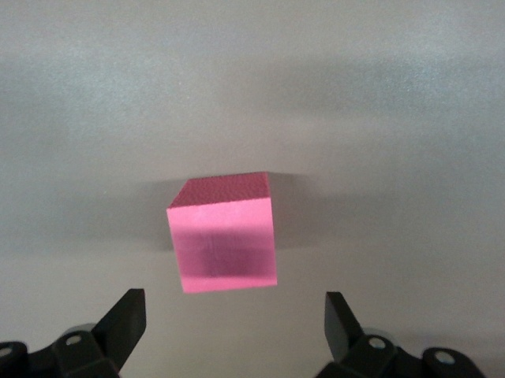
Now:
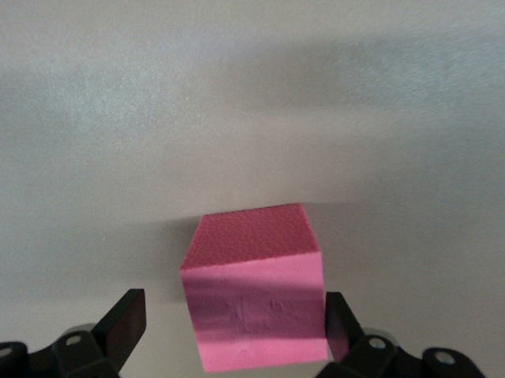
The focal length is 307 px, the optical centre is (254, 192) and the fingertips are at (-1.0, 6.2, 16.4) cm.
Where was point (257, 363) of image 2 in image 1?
[224, 286]
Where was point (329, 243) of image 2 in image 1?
[287, 207]
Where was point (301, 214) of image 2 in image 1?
[263, 178]
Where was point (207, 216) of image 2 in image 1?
[190, 180]
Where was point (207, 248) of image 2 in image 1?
[188, 197]
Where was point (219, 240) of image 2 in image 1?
[198, 192]
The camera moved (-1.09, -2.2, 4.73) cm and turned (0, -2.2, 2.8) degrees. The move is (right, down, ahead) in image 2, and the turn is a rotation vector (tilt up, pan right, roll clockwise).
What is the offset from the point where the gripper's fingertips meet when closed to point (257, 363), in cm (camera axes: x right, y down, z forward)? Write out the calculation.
In image 1: (224, 286)
Lens distortion: small
Without the rotation = (224, 286) rotated by (0, 2.2, -2.8) degrees = (240, 287)
Disparity in y = 287 − 363 = -76 px
Pixels from centre = 287 − 192 = 95 px
Depth = (focal length × move down − pixels from centre × move ahead) ÷ disparity = (307 × (-2.2) − 95 × 4.73) ÷ (-76) = (-675.4 − 449.35) ÷ (-76) = -1124.75 ÷ (-76) = 14.8 cm
Right of the camera = (x − centre x) × depth ÷ focal length = (257 − 254) × 14.8 ÷ 307 = 0.1 cm
Down from the camera = (y − centre y) × depth ÷ focal length = (363 − 192) × 14.8 ÷ 307 = 8.2 cm
From the fingertips = (right, down, depth) − fingertips = (0.1, 8.2, 14.8) − (-1.0, 6.2, 16.4) = (1.1, 2.0, -1.6) cm
Between the fingers? no
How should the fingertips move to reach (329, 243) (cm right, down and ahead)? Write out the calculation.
In image 1: (287, 207)
Lens distortion: small
Without the rotation = (287, 207) rotated by (0, 2.2, -2.8) degrees = (300, 205)
Disparity in y = 205 − 243 = -38 px
Pixels from centre = 205 − 192 = 13 px
Depth = (focal length × move down − pixels from centre × move ahead) ÷ disparity = (307 × (-2.2) − 13 × 4.73) ÷ (-38) = (-675.4 − 61.49) ÷ (-38) = -736.89 ÷ (-38) = 19.4 cm
Right of the camera = (x − centre x) × depth ÷ focal length = (329 − 254) × 19.4 ÷ 307 = 4.7 cm
Down from the camera = (y − centre y) × depth ÷ focal length = (243 − 192) × 19.4 ÷ 307 = 3.2 cm
From the fingertips = (right, down, depth) − fingertips = (4.7, 3.2, 19.4) − (-1.0, 6.2, 16.4) = (5.7, -3.0, 3.0) cm
Between the fingers? no
